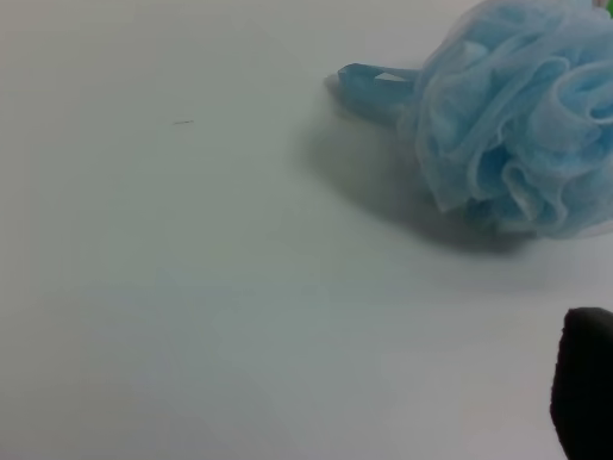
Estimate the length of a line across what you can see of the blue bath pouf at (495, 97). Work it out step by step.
Actual size ≈ 12.5 cm
Edges: (467, 12), (543, 236)
Apparent size = sqrt((543 - 467)^2 + (236 - 12)^2) = 237 px
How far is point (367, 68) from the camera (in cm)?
46.2
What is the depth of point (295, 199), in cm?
42.8
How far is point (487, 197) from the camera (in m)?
0.375
